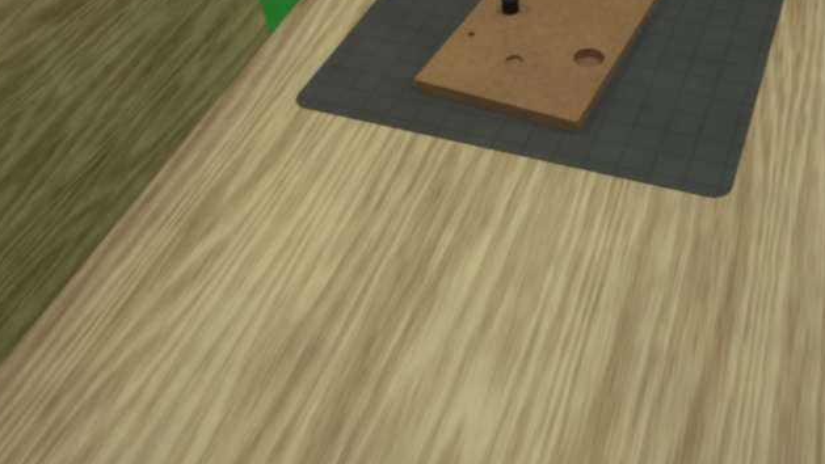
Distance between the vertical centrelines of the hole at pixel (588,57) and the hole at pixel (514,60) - 6.6 centimetres
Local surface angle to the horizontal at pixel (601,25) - 0 deg
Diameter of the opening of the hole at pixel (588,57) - 2.8 centimetres
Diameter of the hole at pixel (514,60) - 1.6 centimetres
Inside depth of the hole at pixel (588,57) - 0.9 centimetres
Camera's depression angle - 48 deg
